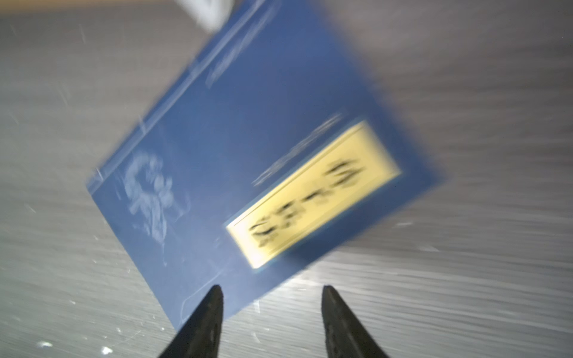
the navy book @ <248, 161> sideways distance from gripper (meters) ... left 0.012
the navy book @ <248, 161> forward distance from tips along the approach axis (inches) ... 1.6
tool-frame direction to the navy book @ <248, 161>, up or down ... up
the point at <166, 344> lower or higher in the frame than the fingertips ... lower
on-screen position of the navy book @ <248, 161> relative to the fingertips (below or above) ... above
